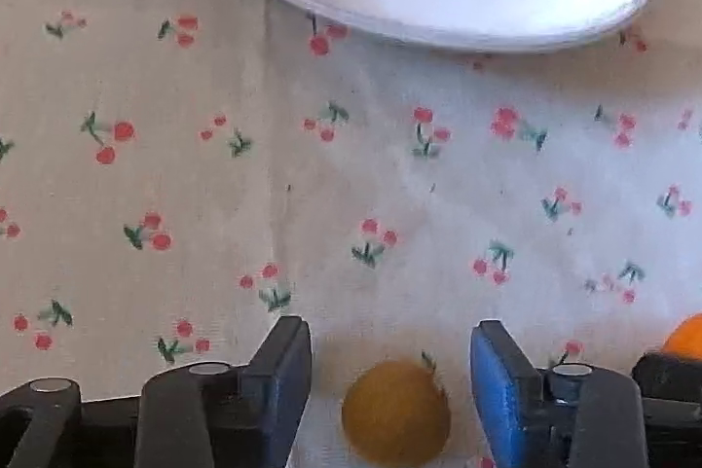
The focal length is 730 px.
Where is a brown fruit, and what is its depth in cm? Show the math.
Position in the image: (396, 414)
Edge pixels: (341, 428), (450, 405)
Size in the image = √((450 - 341)² + (428 - 405)²) = 111 px
Real size ≈ 2.5 cm
Depth = focal length · real size / size in the image = 730 · 2.5 / 111 = 16.4 cm
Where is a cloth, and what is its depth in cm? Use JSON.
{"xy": [10, 96], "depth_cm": 18.7}
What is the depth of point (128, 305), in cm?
16.8
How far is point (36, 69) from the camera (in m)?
0.19
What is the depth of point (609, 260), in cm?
20.7
